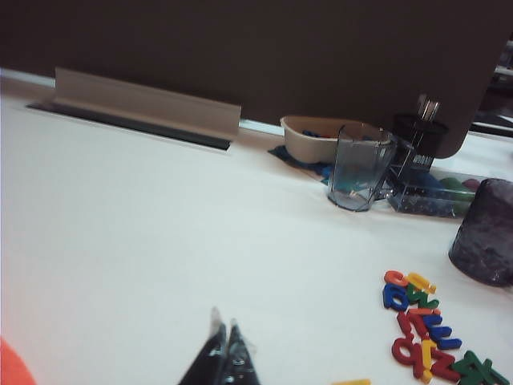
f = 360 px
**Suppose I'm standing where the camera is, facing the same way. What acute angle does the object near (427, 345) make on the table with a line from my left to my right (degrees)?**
58

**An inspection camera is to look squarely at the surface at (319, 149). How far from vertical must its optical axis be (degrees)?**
69

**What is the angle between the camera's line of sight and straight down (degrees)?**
62

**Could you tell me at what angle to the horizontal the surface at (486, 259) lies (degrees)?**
86

